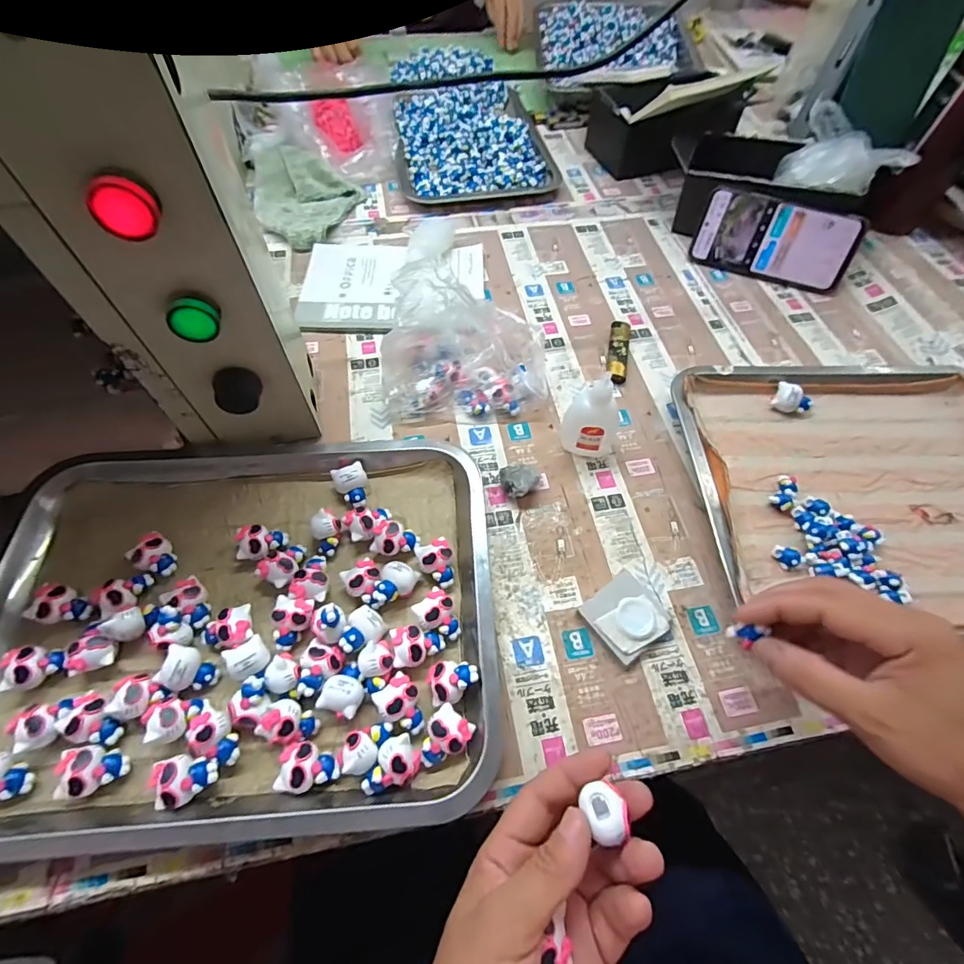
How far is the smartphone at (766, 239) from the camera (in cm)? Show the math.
Edges: (700, 222), (853, 259)
Physical size parallel to the image plane ≈ 17.9 cm
Size in pixels = √((853 − 700)² + (259 − 222)²) = 157 px
Focal length ≈ 470 px
Distance = focal length × physical size / size in pixels = 470 × 17.9 / 157 = 53.6 cm
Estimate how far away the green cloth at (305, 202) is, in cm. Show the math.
Edges: (252, 144), (345, 219)
Physical size parallel to the image plane ≈ 15.3 cm
Size in pixels = √((345 − 252)² + (219 − 144)²) = 119 px
Distance = focal length × physical size / size in pixels = 470 × 15.3 / 119 = 60.4 cm
